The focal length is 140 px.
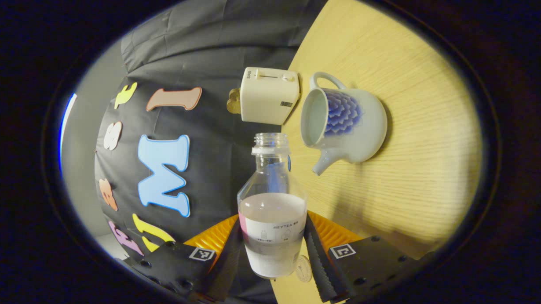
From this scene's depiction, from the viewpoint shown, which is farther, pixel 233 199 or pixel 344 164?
pixel 233 199

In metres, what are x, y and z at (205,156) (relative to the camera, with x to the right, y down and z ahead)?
(-0.263, 0.019, 0.523)

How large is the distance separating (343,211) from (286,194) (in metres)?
0.12

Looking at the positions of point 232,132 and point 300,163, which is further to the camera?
point 232,132

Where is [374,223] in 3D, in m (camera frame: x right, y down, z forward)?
(0.111, 0.085, 0.099)

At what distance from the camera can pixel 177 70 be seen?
527 millimetres

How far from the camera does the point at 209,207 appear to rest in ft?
1.64

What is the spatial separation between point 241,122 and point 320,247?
557 millimetres

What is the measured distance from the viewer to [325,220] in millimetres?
109

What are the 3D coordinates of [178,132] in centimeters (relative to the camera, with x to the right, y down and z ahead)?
(-39.7, -9.8, 51.2)

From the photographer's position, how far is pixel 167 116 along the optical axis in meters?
0.51

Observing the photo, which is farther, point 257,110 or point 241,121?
point 241,121

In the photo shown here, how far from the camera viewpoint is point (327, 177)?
0.22 meters

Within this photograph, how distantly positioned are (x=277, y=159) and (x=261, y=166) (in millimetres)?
15

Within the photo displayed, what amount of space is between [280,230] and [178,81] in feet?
2.71

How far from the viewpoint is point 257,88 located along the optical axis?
0.32 metres

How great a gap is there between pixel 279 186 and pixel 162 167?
61.6 cm

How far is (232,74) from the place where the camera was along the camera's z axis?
56.8 cm

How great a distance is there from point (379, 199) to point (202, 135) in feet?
1.95

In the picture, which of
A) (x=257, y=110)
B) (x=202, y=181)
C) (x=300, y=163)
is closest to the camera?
(x=300, y=163)

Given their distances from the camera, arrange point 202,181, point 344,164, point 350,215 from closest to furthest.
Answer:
point 350,215 → point 344,164 → point 202,181

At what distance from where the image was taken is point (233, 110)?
48.3 centimetres

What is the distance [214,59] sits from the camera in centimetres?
54.7
